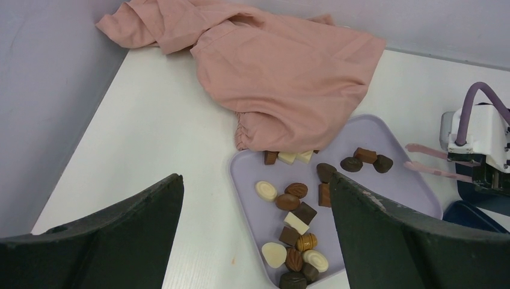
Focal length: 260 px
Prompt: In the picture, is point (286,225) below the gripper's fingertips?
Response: yes

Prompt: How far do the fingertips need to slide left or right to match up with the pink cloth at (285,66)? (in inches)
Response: 2.1 inches to the right

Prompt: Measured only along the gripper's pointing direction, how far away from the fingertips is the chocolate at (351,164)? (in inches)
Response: about 6.7 inches

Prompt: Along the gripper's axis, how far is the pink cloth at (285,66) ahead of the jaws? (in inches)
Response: about 13.0 inches

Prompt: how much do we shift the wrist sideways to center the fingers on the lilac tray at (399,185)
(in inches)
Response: 9.5 inches to the right

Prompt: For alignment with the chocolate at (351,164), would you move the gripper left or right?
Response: right

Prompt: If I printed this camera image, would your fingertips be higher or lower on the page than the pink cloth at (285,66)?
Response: lower

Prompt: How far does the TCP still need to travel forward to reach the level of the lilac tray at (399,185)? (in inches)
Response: about 5.7 inches

